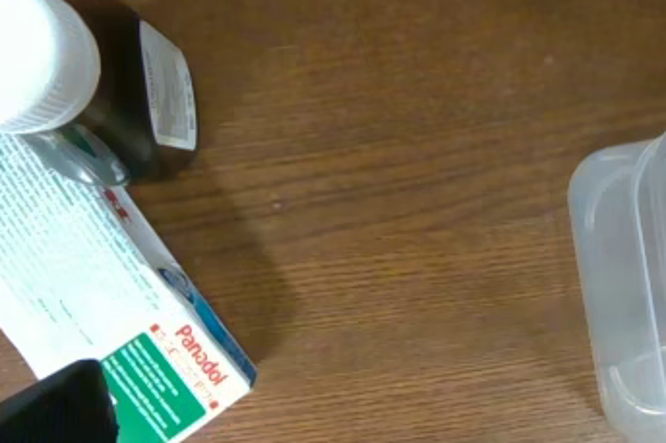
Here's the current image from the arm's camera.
**Euclidean distance, fingertips → the white cap? Tell me briefly.**
That's about 9.8 cm.

